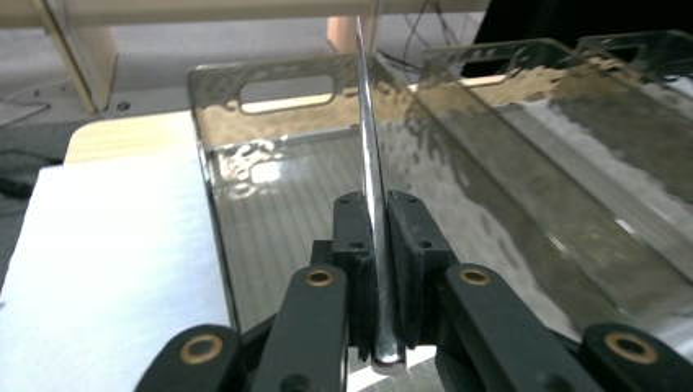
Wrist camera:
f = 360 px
Q1. Which object has the greater depth, the spot at pixel column 281, row 155 or the spot at pixel column 67, row 360?
A1. spot at pixel column 281, row 155

Q2. What is the distance between the spot at pixel column 618, row 128 and the spot at pixel column 625, row 319, measured point to point? I need it in metres.
A2. 0.202

Q3. What's the z-distance of the spot at pixel column 618, row 128 from the camera? I need it in metres.
A3. 0.316

Q4. How far does the spot at pixel column 386, row 23 lie from the point of view of this shot? I need it in metres.
A4. 1.846

Q5. Between the spot at pixel column 67, row 360 and the spot at pixel column 386, row 23, what's the distance? I need it in metres.
A5. 1.964

Q6. the spot at pixel column 612, row 180 further than 0.49 m from cam
(Y/N)
A6. N.

Q7. Tell me: the spot at pixel column 311, row 154 or the spot at pixel column 625, row 319, which is nearer the camera?
A7. spot at pixel column 625, row 319

